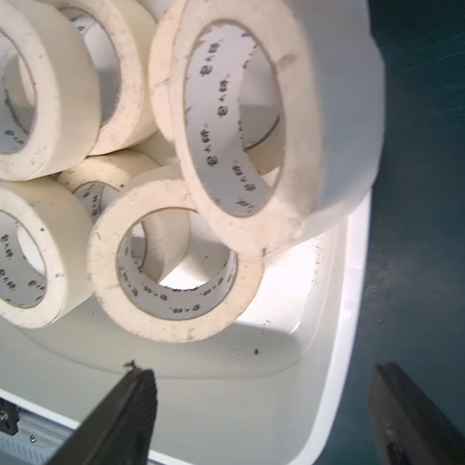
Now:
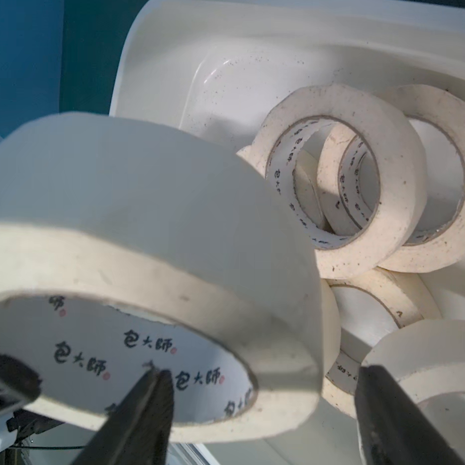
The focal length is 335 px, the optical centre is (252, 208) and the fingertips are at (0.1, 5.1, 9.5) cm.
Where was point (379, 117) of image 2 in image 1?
[4, 7]
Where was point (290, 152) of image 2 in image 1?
out of view
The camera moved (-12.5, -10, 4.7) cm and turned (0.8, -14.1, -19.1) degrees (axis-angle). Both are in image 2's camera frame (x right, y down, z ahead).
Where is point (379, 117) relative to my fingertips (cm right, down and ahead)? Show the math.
Match in image 1: (4, 7)
Lens distortion: small
Without the rotation = (4, 7) rotated by (-0.8, 14.1, 19.1) degrees = (179, -14)
Disparity in x = 179 - 379 = -200 px
Pixels from centre = 179 - 252 = -73 px
Depth = (focal length * move right - pixels from centre * move ahead) / disparity = (335 * (-12.5) - (-73) * 4.7) / (-200) = (-4187.5 - (-343.1)) / (-200) = -3844.4 / (-200) = 19.2 cm
Right of the camera ≈ 7.3 cm
Down from the camera ≈ -4.9 cm
Offset = (right, down, depth) - fingertips = (7.3, -4.9, 19.2) - (0.1, 5.1, 9.5) = (7.2, -10.0, 9.7) cm
Would the fingertips close on that exact spot? no
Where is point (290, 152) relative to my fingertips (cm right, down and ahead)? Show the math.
Match in image 1: out of view, so can't triangulate
Depth ≈ 24.6 cm
Right of the camera ≈ 2.8 cm
Down from the camera ≈ -3.9 cm
Offset = (right, down, depth) - fingertips = (2.8, -3.9, 24.6) - (0.1, 5.1, 9.5) = (2.7, -9.0, 15.1) cm
Would the fingertips close on that exact spot? no
